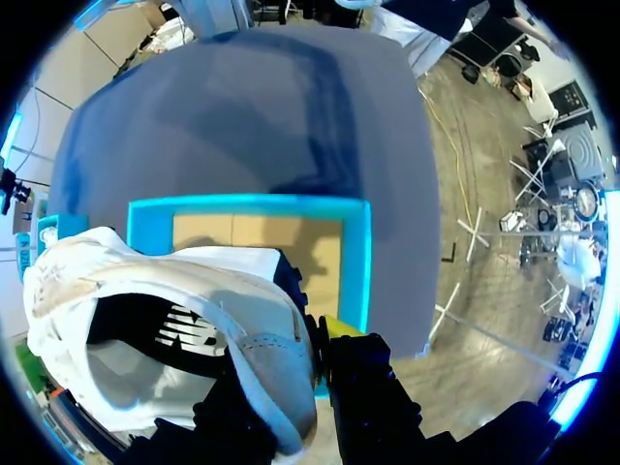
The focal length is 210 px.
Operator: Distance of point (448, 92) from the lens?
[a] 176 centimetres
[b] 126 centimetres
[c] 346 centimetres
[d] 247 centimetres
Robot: [b] 126 centimetres
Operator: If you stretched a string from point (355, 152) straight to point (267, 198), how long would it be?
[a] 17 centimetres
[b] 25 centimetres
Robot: [b] 25 centimetres
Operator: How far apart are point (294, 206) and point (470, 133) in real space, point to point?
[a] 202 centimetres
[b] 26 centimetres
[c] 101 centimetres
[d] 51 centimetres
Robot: [a] 202 centimetres
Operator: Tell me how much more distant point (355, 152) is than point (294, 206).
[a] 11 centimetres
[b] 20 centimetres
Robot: [a] 11 centimetres
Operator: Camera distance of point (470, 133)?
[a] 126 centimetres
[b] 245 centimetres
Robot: [a] 126 centimetres
